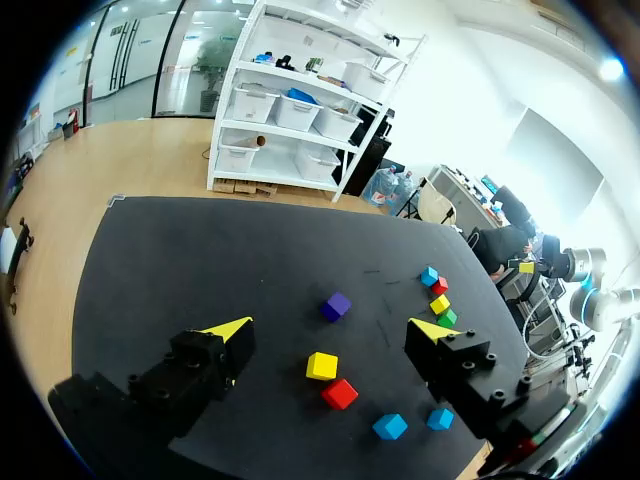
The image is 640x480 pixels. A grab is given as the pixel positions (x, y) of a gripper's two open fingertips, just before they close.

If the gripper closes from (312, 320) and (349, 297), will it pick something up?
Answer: Yes

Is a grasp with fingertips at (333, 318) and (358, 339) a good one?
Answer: No

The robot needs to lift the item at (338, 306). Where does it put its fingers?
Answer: [[321, 298], [345, 321]]

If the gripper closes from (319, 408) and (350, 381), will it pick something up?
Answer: Yes

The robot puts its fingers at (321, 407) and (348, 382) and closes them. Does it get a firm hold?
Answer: Yes

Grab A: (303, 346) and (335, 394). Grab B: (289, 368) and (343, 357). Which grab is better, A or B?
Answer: B

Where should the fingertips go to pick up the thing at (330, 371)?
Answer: [[316, 386], [321, 351]]

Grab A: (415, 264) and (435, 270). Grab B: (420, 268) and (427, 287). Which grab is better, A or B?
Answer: B

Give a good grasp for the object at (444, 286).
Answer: [[419, 275], [444, 294]]

